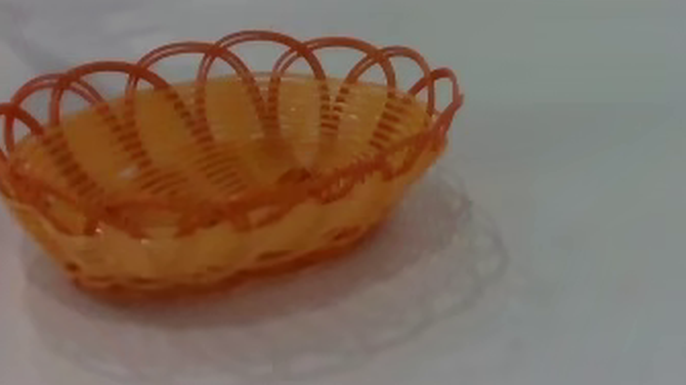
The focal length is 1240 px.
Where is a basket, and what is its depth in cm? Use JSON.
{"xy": [201, 183], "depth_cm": 44.5}
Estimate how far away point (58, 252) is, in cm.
36.7
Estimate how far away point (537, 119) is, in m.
0.555
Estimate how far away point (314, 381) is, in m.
0.353
